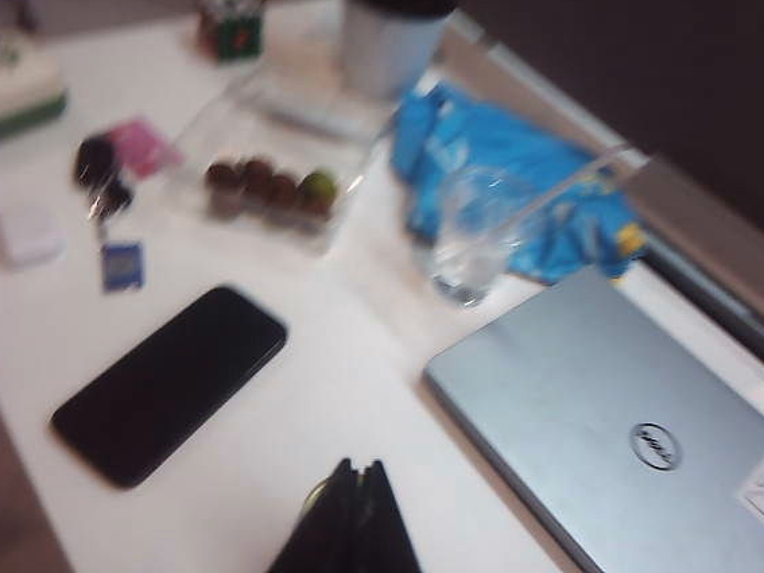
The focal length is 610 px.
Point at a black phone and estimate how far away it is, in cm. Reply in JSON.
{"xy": [130, 418], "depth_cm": 43.1}
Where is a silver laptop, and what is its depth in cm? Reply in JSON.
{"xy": [625, 445], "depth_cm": 48.5}
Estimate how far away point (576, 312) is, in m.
0.572
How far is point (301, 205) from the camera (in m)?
0.599
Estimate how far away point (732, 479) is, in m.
0.484
